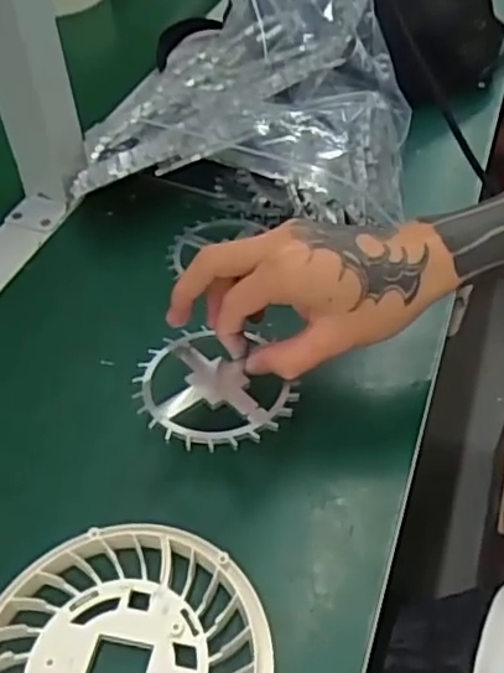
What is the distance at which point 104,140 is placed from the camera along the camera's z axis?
0.545m

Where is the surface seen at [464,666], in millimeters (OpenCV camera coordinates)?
(119, 182, 408)

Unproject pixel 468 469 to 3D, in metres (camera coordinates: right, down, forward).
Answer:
(0.350, 0.212, 1.159)

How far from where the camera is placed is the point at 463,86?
0.685 metres

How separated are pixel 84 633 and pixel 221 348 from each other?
6.03 inches

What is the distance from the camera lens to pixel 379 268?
36.1 centimetres

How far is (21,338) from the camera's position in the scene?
0.485 meters

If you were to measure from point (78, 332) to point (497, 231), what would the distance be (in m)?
0.282

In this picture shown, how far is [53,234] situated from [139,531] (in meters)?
0.263

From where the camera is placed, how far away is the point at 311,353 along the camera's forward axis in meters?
0.375

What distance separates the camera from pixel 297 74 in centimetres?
49.2

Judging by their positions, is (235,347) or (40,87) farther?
(40,87)

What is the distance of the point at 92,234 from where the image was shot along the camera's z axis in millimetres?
551

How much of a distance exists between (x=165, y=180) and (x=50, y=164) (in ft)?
0.290

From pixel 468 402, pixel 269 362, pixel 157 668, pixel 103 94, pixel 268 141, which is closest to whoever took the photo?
pixel 157 668

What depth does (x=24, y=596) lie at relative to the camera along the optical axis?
1.160ft

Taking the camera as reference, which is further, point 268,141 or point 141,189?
point 141,189

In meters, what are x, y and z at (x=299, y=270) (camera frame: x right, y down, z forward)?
(0.024, -0.033, 0.355)

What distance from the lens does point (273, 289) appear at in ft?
1.189

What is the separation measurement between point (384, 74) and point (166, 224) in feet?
0.677

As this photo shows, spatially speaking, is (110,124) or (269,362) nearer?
(269,362)

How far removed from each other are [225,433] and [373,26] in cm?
34.3

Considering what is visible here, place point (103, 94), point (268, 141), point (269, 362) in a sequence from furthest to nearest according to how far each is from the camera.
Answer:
point (103, 94)
point (268, 141)
point (269, 362)
